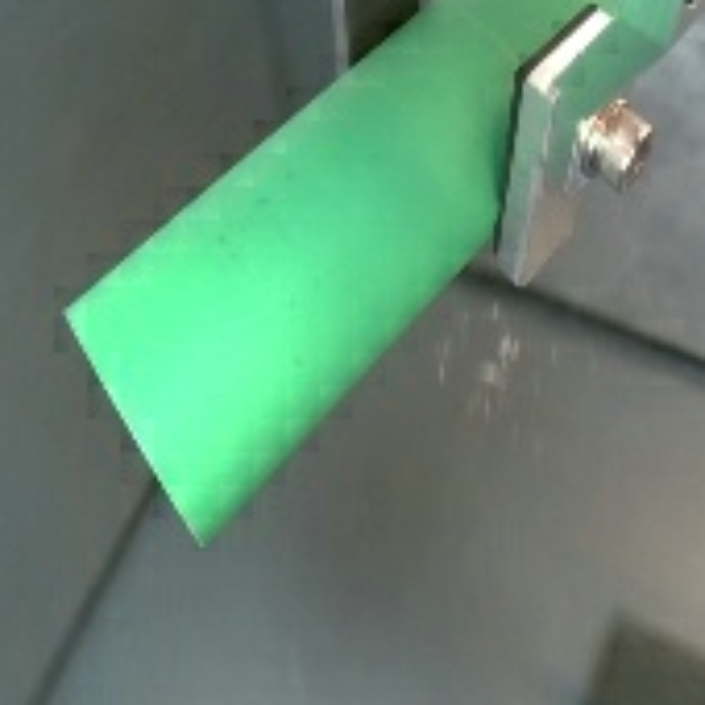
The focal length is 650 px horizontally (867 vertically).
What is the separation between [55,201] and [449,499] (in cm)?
20.3

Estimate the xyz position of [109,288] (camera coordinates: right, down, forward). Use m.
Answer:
(-0.044, -0.009, 0.121)

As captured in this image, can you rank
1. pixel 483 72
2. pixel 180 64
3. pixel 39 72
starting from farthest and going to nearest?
pixel 180 64 > pixel 39 72 > pixel 483 72

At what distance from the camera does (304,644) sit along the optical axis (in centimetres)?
28.7

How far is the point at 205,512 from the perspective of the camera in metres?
0.118

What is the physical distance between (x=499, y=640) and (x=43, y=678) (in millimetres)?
190

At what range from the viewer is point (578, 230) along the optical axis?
32.7cm

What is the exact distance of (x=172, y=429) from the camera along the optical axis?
0.112m

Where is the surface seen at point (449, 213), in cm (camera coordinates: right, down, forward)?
(2.0, -2.1, 13.1)

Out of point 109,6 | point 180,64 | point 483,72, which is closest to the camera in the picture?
point 483,72

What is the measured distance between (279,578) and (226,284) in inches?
7.90

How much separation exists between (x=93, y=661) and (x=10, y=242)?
137mm

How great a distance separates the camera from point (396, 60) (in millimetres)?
138

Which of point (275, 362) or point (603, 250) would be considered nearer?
point (275, 362)

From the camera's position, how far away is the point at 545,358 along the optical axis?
334 millimetres

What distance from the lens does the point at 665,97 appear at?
1.000ft

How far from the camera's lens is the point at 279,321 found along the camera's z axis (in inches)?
4.67

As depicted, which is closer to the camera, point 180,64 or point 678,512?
point 678,512

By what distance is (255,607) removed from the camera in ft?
0.966

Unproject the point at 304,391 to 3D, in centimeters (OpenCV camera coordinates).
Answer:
(-0.9, 0.5, 12.2)

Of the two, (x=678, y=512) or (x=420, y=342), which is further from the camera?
(x=420, y=342)

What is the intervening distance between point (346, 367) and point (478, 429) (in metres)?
0.205

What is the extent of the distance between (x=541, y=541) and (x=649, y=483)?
5.8cm
